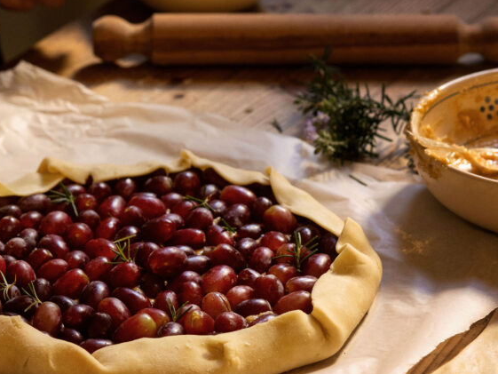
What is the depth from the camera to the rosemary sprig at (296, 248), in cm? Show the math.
Edge pixels: (300, 230), (288, 265)
True size across the line of sight ≈ 2.6 cm
Apparent size = sqrt((300 - 288)^2 + (265 - 230)^2) = 37 px
Focal length ≈ 2010 px
Distance from the camera = focal length * true size / apparent size = 2010 * 2.6 / 37 = 141.2 cm
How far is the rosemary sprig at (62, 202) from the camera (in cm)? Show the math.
Edge pixels: (47, 192), (80, 192)
True size across the line of sight ≈ 2.4 cm
Apparent size = 80 - 47 = 33 px
Distance from the camera = focal length * true size / apparent size = 2010 * 2.4 / 33 = 146.2 cm
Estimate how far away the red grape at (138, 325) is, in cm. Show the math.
Edge pixels: (114, 335), (158, 327)
True size across the line of sight ≈ 3.0 cm
Apparent size = sqrt((158 - 114)^2 + (335 - 327)^2) = 45 px
Distance from the camera = focal length * true size / apparent size = 2010 * 3.0 / 45 = 134.0 cm
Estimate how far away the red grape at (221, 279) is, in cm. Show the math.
Edge pixels: (201, 278), (236, 278)
True size across the line of sight ≈ 2.4 cm
Apparent size = 236 - 201 = 35 px
Distance from the camera = focal length * true size / apparent size = 2010 * 2.4 / 35 = 137.8 cm
